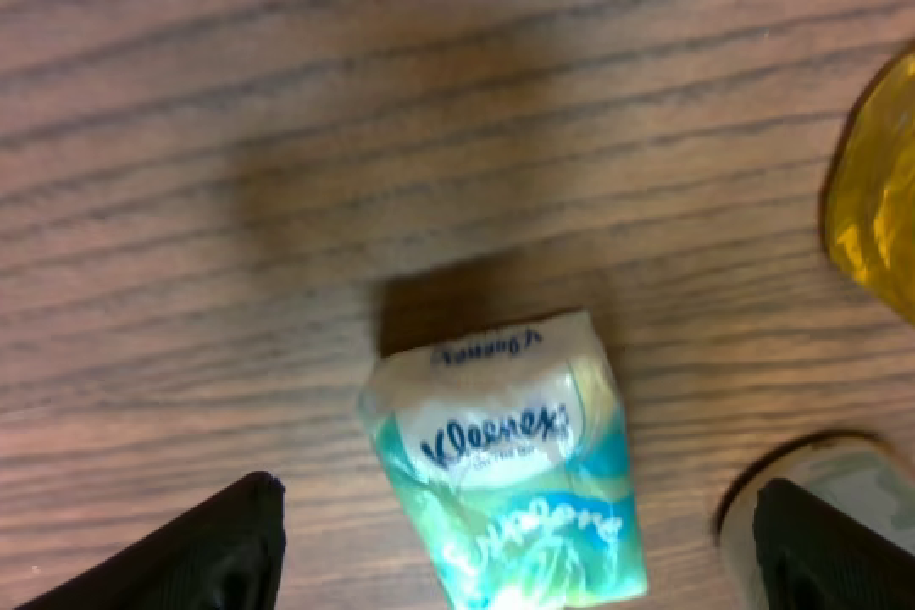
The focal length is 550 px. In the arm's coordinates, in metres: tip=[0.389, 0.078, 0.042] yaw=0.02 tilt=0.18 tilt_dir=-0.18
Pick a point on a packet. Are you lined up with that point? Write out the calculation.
Packet: pixel (492, 407)
Going straight down, the gripper lands at: (520, 445)
Error right in the picture: about -0.005 m
Error up in the picture: about 0.007 m
Picture right, in the arm's axes = (cos(yaw), sin(yaw)) = (cos(0.02), sin(0.02)) = (1.000, 0.020)
Picture up, in the arm's axes = (-sin(yaw), cos(yaw)) = (-0.020, 1.000)
Move = error right * picture right + error up * picture up = -0.005 * (1.000, 0.020) + 0.007 * (-0.020, 1.000) = (-0.005, 0.007) m
Goal = tip + move = (0.389, 0.078) + (-0.005, 0.007) = (0.384, 0.085) m
Distance to move = sqrt((-0.005)^2 + 0.007^2) = 0.009 m
Lined up (within 0.02 m)? 0.009 < 0.02, so yes
